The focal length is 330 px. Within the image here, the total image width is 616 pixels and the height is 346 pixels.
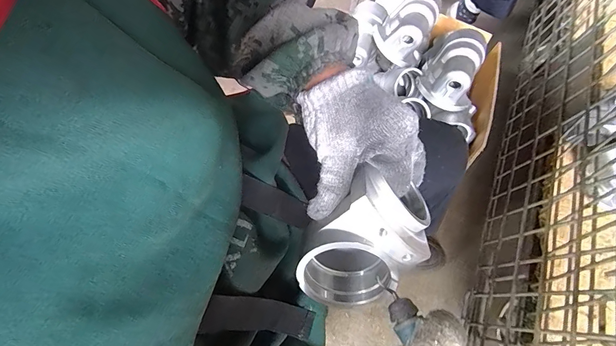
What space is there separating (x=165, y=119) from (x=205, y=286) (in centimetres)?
11.6

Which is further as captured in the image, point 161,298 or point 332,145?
point 332,145

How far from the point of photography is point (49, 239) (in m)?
0.149

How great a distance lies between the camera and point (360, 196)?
22.5cm

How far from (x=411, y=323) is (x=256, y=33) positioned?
24.5 centimetres

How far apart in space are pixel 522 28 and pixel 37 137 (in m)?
1.502

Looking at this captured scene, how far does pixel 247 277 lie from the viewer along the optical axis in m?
0.327

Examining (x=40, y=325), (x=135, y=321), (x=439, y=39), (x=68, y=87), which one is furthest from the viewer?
(x=439, y=39)

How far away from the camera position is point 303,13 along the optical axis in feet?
0.848

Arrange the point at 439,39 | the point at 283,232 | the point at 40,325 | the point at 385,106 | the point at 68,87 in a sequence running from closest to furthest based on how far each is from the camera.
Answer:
the point at 68,87, the point at 40,325, the point at 385,106, the point at 283,232, the point at 439,39

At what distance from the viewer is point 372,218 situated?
0.224 metres

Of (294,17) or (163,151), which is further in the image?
(294,17)

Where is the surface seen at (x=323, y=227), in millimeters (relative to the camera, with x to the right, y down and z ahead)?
(11, 39, 238)

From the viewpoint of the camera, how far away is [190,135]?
0.185 meters

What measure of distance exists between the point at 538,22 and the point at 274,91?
97.7cm

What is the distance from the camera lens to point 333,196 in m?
0.240

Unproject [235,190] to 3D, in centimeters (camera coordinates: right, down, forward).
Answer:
(-5.5, 1.3, 25.3)

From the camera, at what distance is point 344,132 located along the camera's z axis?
238 millimetres

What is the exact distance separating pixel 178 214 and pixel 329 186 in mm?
105

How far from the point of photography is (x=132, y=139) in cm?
15.9

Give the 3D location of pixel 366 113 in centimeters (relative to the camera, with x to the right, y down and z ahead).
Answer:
(4.1, -4.2, 23.5)

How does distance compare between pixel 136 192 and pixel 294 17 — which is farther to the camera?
pixel 294 17
